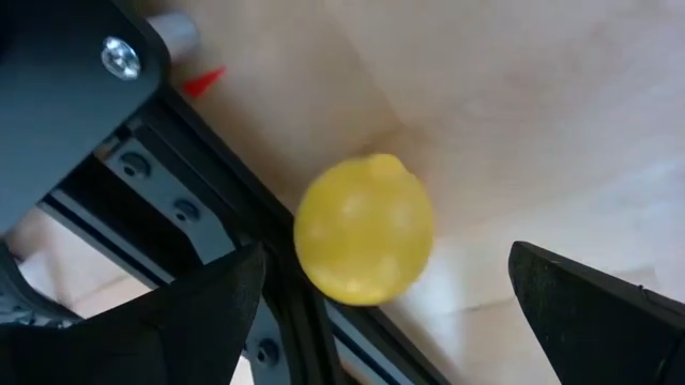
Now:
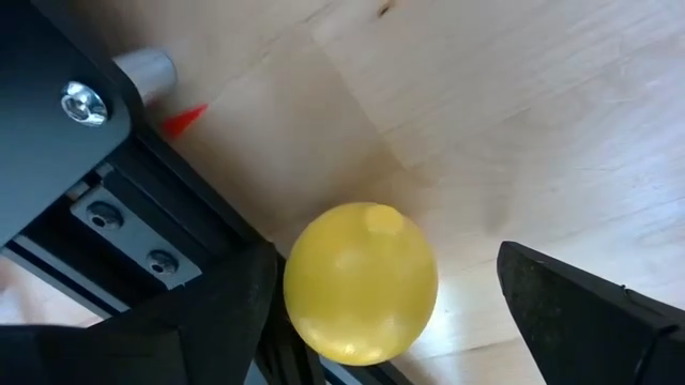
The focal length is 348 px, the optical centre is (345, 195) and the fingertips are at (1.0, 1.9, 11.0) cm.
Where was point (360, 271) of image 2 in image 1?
[364, 216]
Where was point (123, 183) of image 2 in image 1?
[151, 136]
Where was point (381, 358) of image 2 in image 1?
[381, 297]
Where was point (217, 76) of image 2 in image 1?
[235, 39]
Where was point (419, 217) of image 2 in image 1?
[419, 174]
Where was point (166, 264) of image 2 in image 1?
[188, 214]
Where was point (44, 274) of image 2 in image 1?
[77, 228]
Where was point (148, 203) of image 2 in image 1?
[172, 156]
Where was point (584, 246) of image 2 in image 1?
[582, 202]
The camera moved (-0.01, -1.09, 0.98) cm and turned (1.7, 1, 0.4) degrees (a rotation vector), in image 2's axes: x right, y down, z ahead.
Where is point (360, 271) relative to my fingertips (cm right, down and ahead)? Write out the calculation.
Match in image 1: (364, 216)
Lens distortion: small
Corrected for the turn = (364, 216) rotated by (-1.7, -1, -0.4) degrees = (358, 226)
Parallax in y = 226 - 271 = -45 px
Pixels from centre = 226 - 195 = 31 px
Depth = (focal length * move down - pixels from centre * move ahead) / parallax = (348 * (-1.09) - 31 * 0.98) / (-45) = (-379.32 - 30.38) / (-45) = -409.7 / (-45) = 9.1 cm
Right of the camera = (x - centre x) * depth / focal length = (360 - 345) * 9.1 / 348 = 0.4 cm
Down from the camera = (y - centre y) * depth / focal length = (271 - 195) * 9.1 / 348 = 2.0 cm
From the fingertips = (right, down, depth) - fingertips = (0.4, 2.0, 9.1) - (1.0, 1.9, 11.0) = (-0.6, 0.1, -1.9) cm
Between the fingers? yes
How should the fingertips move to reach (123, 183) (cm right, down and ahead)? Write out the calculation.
Match in image 1: (151, 136)
Lens distortion: small
Corrected for the turn = (151, 136) rotated by (-1.7, -1, -0.4) degrees = (143, 147)
Parallax in y = 147 - 183 = -36 px
Pixels from centre = 147 - 195 = -48 px
Depth = (focal length * move down - pixels from centre * move ahead) / parallax = (348 * (-1.09) - (-48) * 0.98) / (-36) = (-379.32 - (-47.04)) / (-36) = -332.28 / (-36) = 9.2 cm
Right of the camera = (x - centre x) * depth / focal length = (123 - 345) * 9.2 / 348 = -5.9 cm
Down from the camera = (y - centre y) * depth / focal length = (183 - 195) * 9.2 / 348 = -0.3 cm
From the fingertips = (right, down, depth) - fingertips = (-5.9, -0.3, 9.2) - (1.0, 1.9, 11.0) = (-6.9, -2.2, -1.8) cm
Between the fingers? no
